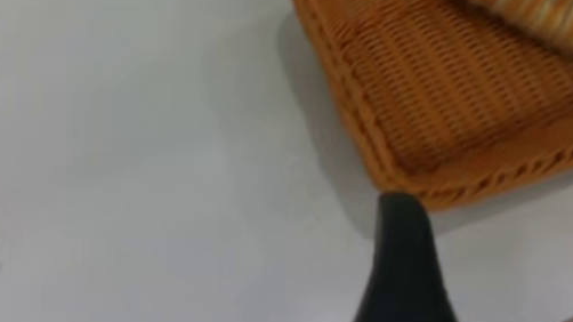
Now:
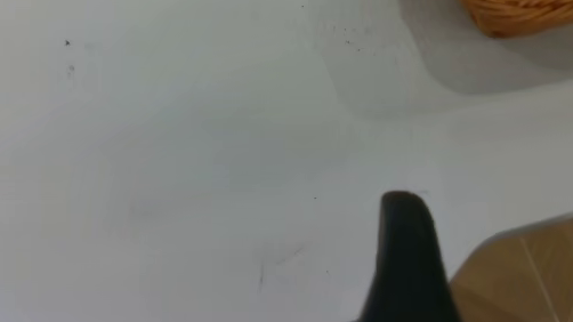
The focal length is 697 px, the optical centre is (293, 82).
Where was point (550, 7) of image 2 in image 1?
[457, 194]
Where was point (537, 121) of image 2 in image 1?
[456, 268]
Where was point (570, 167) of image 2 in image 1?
[490, 311]
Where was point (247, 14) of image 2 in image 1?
[169, 188]
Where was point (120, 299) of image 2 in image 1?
out of view
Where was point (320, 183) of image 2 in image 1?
out of view
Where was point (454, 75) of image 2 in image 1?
[376, 229]
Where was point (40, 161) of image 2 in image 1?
out of view
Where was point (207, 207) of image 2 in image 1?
out of view
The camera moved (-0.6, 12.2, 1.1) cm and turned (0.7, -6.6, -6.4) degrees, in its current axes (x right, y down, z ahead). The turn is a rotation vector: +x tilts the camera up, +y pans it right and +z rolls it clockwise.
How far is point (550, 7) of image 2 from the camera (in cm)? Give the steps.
Same point in image 1: (457, 194)
Lens distortion: small
With the camera's turn undone = (457, 194) rotated by (-0.7, 6.6, 6.4) degrees = (530, 230)
Disparity in y = 230 − 7 = 223 px
Pixels from centre = 230 − 82 = 148 px
Depth = (focal length × move down − pixels from centre × move ahead) ÷ disparity = (697 × 12.2 − 148 × 1.1) ÷ 223 = (8503.4 − 162.8) ÷ 223 = 8340.6 ÷ 223 = 37.4 cm
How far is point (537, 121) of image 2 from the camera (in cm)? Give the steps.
Same point in image 1: (456, 268)
Lens distortion: small
With the camera's turn undone = (456, 268) rotated by (-0.7, 6.6, 6.4) degrees = (521, 306)
Disparity in y = 306 − 121 = 185 px
Pixels from centre = 306 − 82 = 224 px
Depth = (focal length × move down − pixels from centre × move ahead) ÷ disparity = (697 × 12.2 − 224 × 1.1) ÷ 185 = (8503.4 − 246.4) ÷ 185 = 8257 ÷ 185 = 44.6 cm
